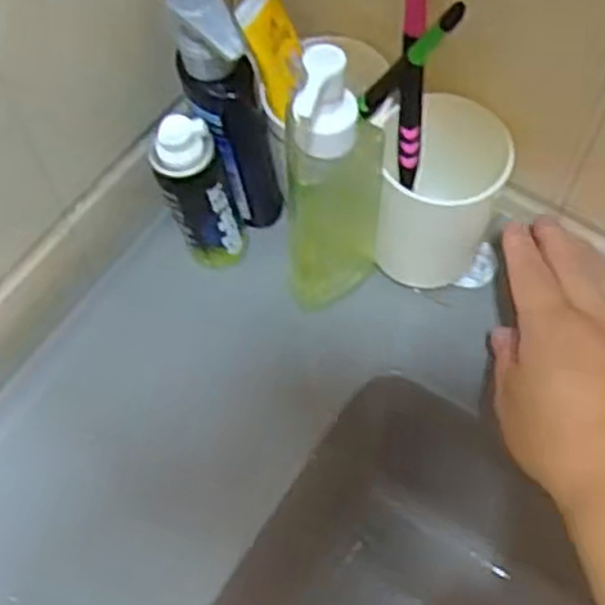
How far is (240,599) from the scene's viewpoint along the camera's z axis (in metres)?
0.436

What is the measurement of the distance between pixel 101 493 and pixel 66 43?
0.225 meters

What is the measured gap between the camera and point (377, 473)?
21.00 inches

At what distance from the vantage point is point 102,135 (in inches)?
17.43

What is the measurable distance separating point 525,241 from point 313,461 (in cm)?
15.6

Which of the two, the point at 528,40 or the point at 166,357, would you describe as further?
the point at 166,357

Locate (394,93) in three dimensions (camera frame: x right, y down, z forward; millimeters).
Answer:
(45, -102, 413)

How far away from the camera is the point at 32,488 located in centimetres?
44.7

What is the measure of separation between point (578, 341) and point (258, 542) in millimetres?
183

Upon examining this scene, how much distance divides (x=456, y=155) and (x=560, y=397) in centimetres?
13.6

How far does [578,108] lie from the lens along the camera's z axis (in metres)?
0.391

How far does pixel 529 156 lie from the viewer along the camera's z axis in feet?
1.430

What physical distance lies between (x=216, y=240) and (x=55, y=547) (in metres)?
0.175

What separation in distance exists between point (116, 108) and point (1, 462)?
0.625ft

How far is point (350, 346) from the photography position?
48.7 cm

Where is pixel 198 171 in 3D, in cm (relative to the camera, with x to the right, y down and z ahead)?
(-4.8, -6.1, 40.0)

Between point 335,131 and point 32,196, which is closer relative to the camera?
point 335,131

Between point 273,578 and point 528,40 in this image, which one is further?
point 273,578

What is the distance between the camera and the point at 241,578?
0.428m

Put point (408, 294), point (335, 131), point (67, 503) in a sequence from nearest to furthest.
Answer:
point (335, 131) < point (67, 503) < point (408, 294)

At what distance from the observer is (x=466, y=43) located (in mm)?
392

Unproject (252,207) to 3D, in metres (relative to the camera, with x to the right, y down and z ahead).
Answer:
(-0.028, -0.053, 0.480)

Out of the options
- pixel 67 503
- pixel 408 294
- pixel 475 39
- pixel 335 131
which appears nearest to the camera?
pixel 335 131
